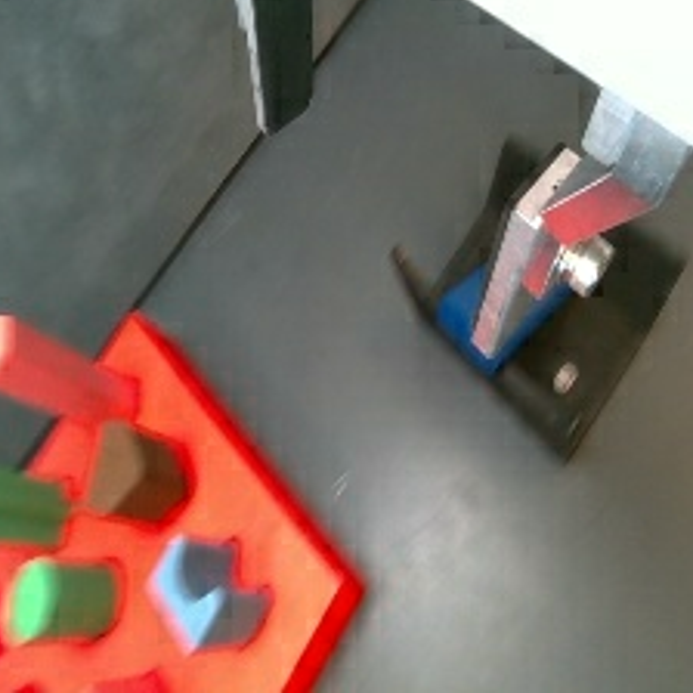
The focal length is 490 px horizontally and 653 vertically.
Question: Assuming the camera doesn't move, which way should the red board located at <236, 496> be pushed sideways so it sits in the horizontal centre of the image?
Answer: right

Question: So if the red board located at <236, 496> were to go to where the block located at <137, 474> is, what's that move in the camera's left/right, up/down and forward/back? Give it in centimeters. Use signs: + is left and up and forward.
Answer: [4.8, 1.8, -3.0]

